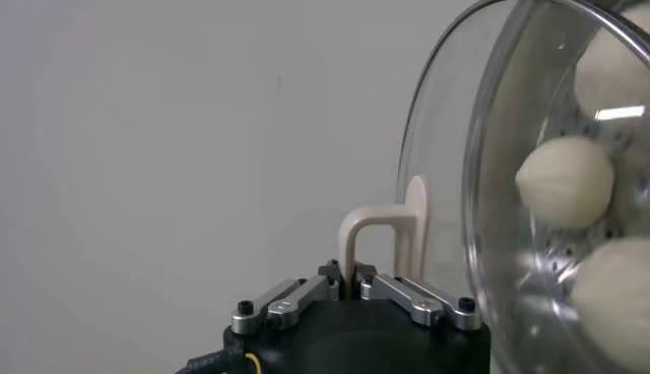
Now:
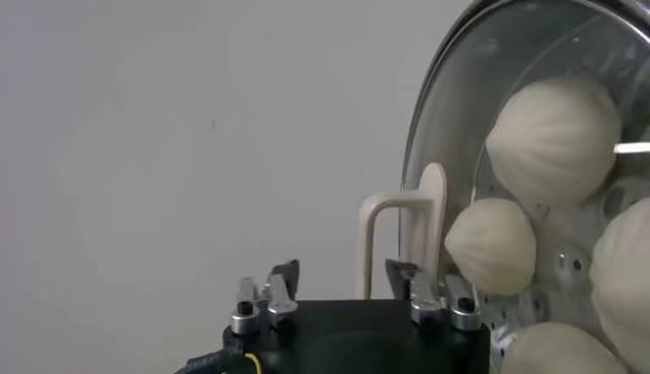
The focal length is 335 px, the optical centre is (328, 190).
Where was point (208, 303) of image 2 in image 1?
[265, 251]
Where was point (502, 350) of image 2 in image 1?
[564, 284]
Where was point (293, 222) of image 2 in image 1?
[349, 179]
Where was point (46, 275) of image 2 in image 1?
[123, 215]
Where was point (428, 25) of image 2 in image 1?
out of view
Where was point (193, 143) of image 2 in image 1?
[261, 100]
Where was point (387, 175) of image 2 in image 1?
[443, 140]
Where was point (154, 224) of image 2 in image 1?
[221, 174]
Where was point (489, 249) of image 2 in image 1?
[562, 182]
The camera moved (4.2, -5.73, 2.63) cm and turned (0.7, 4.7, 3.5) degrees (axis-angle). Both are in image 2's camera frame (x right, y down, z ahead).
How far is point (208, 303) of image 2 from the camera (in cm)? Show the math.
In image 1: (265, 251)
Lens distortion: small
Without the rotation = (265, 251) rotated by (-0.7, -4.7, -3.5) degrees = (240, 261)
Parallax in y = 261 - 303 = -42 px
Pixels from centre = 261 - 190 = 71 px
Depth = (focal length * move down - pixels from centre * move ahead) / parallax = (335 * (-5.73) - 71 * 2.63) / (-42) = (-1919.55 - 186.73) / (-42) = -2106.28 / (-42) = 50.1 cm
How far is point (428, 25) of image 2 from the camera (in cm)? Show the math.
In image 1: out of view, so can't triangulate
Depth by eye ≈ 48.9 cm
